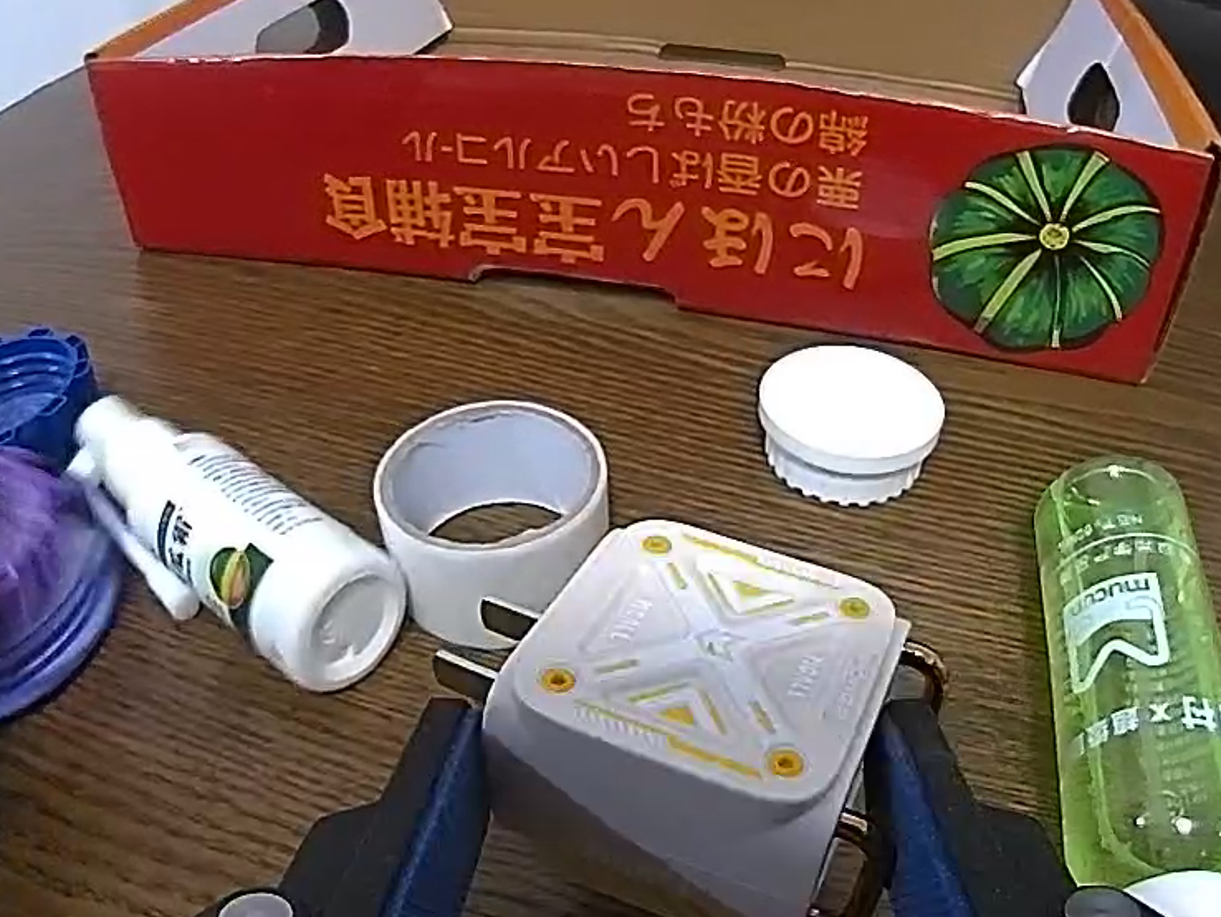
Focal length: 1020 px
the depth move for the green bottle located at (1157, 792) to reach the white tape roll located at (477, 456), relative to the camera, is farther
As the camera sees it, getting the red cardboard box located at (753, 120) to the green bottle located at (1157, 792) takes a move of 0.052 metres right, 0.128 metres down and 0.101 metres back.
toward the green bottle located at (1157, 792), the camera-relative depth direction for the white cap located at (854, 417): closer
